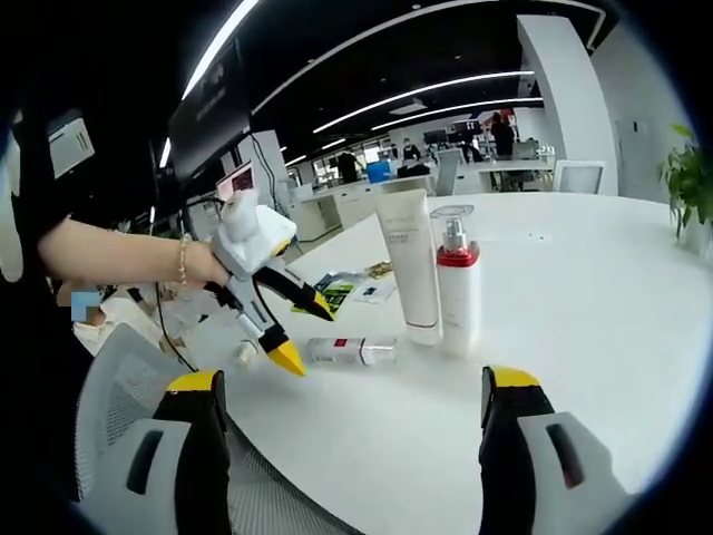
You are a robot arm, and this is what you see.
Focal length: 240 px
[request] How far does pixel (456, 197) sit from pixel (299, 265)?
Options: 34.9 centimeters | 78.3 centimeters | 23.3 centimeters | 52.3 centimeters
[reply] 78.3 centimeters
[request] Which object has the greater depth, the tube at (409, 265) or pixel (232, 226)?
Options: the tube at (409, 265) | pixel (232, 226)
[reply] the tube at (409, 265)
[request] Do you think pixel (299, 265) or pixel (382, 81) is closer to the camera?
Options: pixel (299, 265) | pixel (382, 81)
[reply] pixel (299, 265)
[request] Using depth, how far is the sachets at (379, 291) from the tube at (409, 265)?
Options: 20.1 centimeters | 11.5 centimeters
[reply] 20.1 centimeters
[request] Pixel (449, 260) or the sachets at (379, 291), which one's closer?
Options: the sachets at (379, 291) | pixel (449, 260)
[reply] pixel (449, 260)
[request] What's the straight distance from pixel (486, 164) over to pixel (460, 324)?
Options: 296.2 centimeters | 137.1 centimeters | 63.5 centimeters
[reply] 296.2 centimeters
